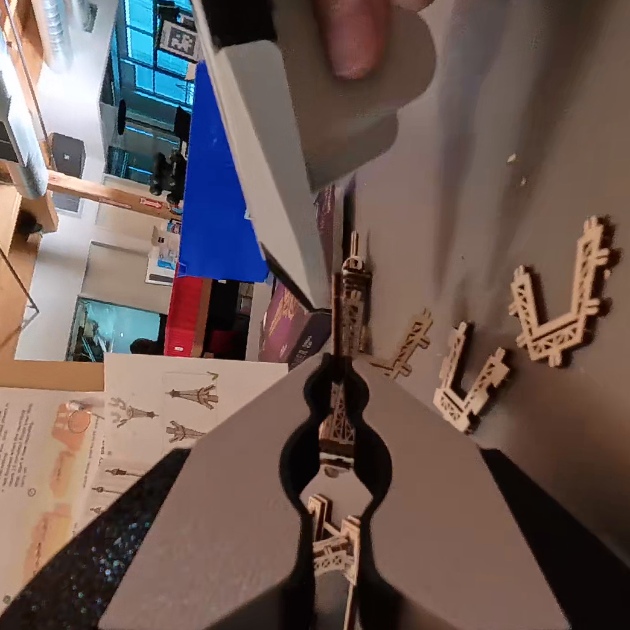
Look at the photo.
(1) Find the real distance, not the image one, between the spot at (490, 373) and the spot at (347, 183).
Solution: 22.3 cm.
(2) Between the spot at (419, 269) and the spot at (311, 350), what's the distance?
Solution: 13.5 cm.
(3) how far is the spot at (484, 589) from the spot at (482, 41) in real life
Solution: 19.0 cm.
(4) camera to the spot at (311, 350) distance pls
Solution: 32.0 cm.
(5) What distance is the spot at (347, 183) from the camera at?
Solution: 33.3 cm.
(6) What's the depth to the spot at (490, 373)?
Solution: 13.3 cm.
(7) Determine whether the spot at (419, 269) is located at a distance greater than 30 cm from the camera. True or false?
Solution: False.
(8) I want to know how far the spot at (482, 41) is from the camera.
Solution: 19.3 cm.
